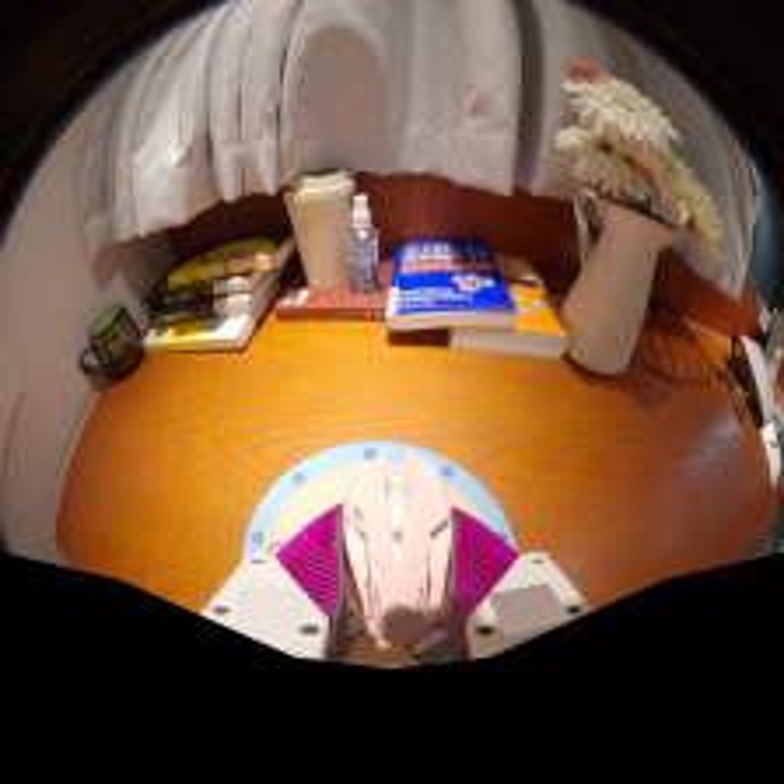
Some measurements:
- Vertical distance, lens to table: 245 mm
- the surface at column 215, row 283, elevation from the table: 75 mm
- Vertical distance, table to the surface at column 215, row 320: 29 mm
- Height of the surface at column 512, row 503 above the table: 0 mm
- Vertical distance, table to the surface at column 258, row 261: 91 mm
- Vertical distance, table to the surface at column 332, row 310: 17 mm
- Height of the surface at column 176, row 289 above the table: 72 mm
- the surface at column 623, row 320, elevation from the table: 84 mm
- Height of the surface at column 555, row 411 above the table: 0 mm
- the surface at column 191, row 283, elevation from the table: 75 mm
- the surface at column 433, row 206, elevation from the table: 113 mm
